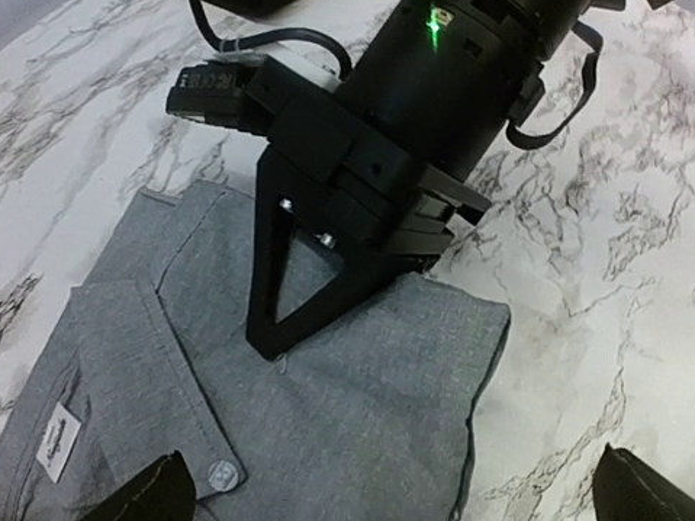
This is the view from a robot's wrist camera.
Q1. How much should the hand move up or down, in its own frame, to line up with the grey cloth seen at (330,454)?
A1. Shift 2.4 inches down.

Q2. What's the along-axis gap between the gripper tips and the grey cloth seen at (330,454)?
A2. Roughly 2.4 inches ahead of the tips.

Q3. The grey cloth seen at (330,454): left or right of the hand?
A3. Left, as far as I can tell.

